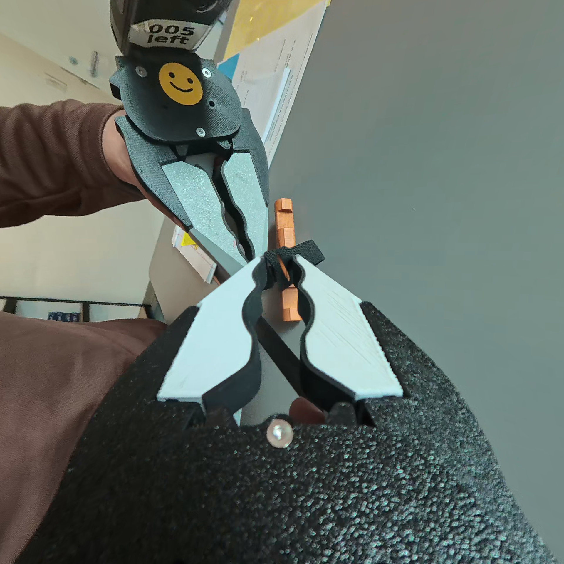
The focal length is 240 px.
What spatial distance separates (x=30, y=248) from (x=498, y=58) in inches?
117.80

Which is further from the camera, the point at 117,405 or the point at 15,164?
the point at 15,164

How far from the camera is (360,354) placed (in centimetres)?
7.5

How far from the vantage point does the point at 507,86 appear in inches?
5.30

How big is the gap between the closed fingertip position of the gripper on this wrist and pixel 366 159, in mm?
118

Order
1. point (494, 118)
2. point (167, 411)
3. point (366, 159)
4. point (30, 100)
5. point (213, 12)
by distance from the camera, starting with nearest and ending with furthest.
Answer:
point (167, 411)
point (213, 12)
point (494, 118)
point (366, 159)
point (30, 100)

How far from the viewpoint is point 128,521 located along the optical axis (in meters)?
0.040

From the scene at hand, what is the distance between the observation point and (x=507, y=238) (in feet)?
0.412

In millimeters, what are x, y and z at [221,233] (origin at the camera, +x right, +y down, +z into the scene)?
(-41, -33, 161)

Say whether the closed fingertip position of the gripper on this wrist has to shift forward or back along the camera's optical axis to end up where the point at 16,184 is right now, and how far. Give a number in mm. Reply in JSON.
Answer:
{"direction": "forward", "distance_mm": 55}

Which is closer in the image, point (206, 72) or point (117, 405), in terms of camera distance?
point (117, 405)

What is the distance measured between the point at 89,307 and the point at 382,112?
320.5cm

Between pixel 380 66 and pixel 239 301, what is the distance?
0.761 ft

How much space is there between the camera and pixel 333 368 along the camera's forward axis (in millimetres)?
70

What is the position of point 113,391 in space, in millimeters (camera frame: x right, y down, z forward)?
(-45, 30, 64)

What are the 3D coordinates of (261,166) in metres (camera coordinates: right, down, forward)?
(-0.015, -0.087, 0.178)

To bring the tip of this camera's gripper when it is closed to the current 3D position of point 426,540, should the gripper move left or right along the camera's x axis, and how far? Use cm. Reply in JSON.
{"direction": "right", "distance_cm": 2.4}

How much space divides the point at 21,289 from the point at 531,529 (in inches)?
126.89

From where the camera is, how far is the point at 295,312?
204 millimetres

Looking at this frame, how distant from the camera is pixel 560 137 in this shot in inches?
4.60

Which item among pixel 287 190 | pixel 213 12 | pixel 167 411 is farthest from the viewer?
pixel 287 190

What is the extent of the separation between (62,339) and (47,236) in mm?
2602

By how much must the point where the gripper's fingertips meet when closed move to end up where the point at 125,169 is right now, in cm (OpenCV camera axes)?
(-11.7, -7.0, 2.5)

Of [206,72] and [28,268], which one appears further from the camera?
[28,268]

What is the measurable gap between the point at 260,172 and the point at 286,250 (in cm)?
7.1

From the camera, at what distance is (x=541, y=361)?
111 millimetres

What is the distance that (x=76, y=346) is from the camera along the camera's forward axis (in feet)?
0.881
